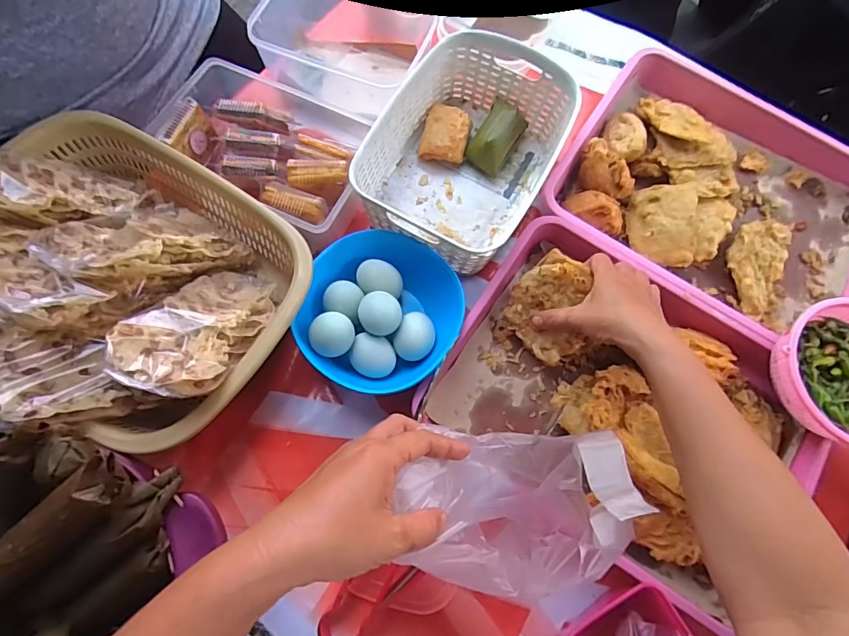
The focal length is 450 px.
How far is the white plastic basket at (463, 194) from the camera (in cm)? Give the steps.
Endpoints: (521, 42), (411, 237)
Real size ≈ 25.4 cm
Apparent size = √((521 − 411)² + (237 − 42)²) = 224 px
Distance = focal length × real size / apparent size = 450 × 25.4 / 224 = 51.0 cm
